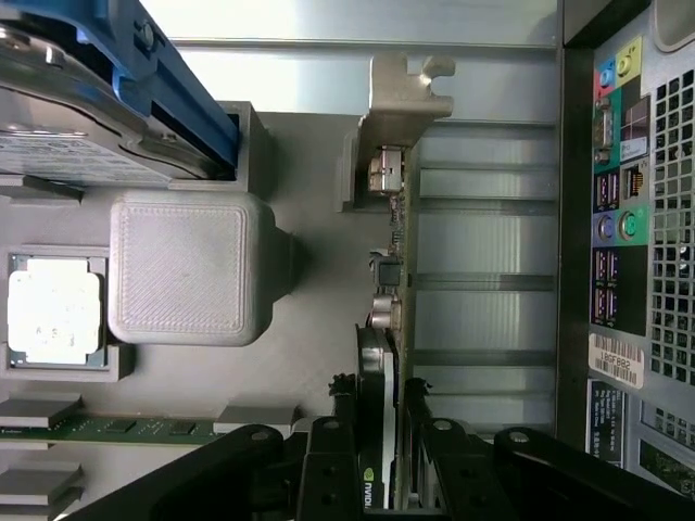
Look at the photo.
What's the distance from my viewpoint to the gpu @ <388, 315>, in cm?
15.2 cm

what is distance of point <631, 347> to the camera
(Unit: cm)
17.7 cm

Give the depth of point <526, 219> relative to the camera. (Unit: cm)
22.0 cm

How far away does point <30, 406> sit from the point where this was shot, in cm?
20.3 cm

